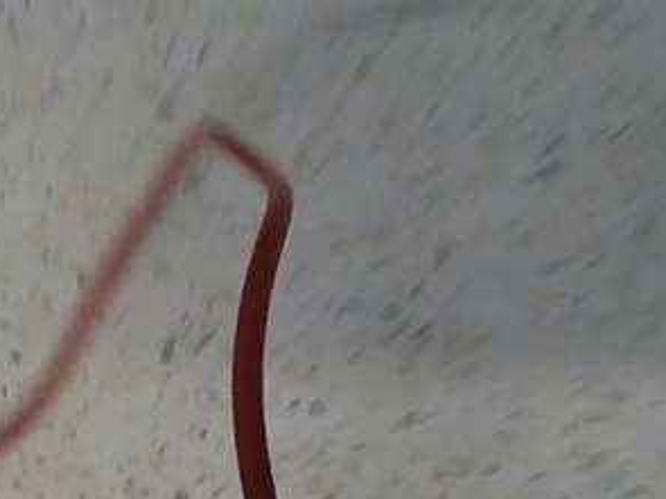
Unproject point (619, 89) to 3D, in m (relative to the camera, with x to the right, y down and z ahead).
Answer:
(0.058, -0.032, 0.186)

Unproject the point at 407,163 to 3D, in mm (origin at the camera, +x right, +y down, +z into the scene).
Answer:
(15, -17, 187)

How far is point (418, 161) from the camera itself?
187 mm

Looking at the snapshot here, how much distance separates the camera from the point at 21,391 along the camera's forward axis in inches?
7.40

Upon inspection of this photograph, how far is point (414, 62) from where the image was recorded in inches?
7.51

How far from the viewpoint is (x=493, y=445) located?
0.177 m

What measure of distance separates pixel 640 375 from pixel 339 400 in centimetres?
6.0

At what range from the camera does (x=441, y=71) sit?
0.623 ft

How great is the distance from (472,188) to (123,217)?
7.5cm

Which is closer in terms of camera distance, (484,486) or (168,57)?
(484,486)

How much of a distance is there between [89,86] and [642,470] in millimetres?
142

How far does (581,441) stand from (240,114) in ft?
0.321

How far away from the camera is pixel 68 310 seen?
0.623 ft

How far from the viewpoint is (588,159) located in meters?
0.184

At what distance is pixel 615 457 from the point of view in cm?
17.4

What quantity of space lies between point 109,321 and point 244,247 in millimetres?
34

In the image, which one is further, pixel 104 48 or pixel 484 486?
pixel 104 48

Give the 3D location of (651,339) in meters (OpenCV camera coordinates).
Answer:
(0.063, 0.018, 0.177)

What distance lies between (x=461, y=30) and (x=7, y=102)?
0.101 meters

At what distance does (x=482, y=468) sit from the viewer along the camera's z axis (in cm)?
17.6
